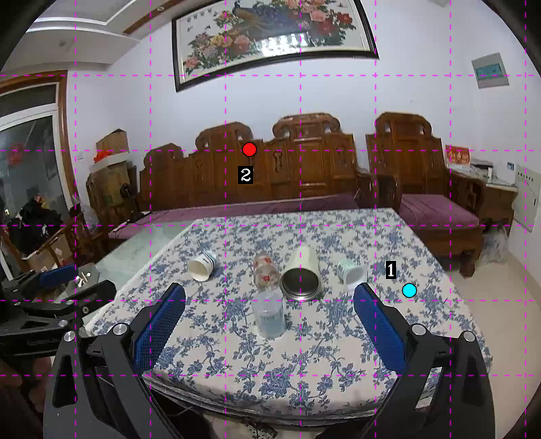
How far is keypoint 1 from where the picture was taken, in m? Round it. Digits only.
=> 0.4
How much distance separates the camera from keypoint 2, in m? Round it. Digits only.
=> 1.6
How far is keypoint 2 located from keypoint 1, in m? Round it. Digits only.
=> 1.5
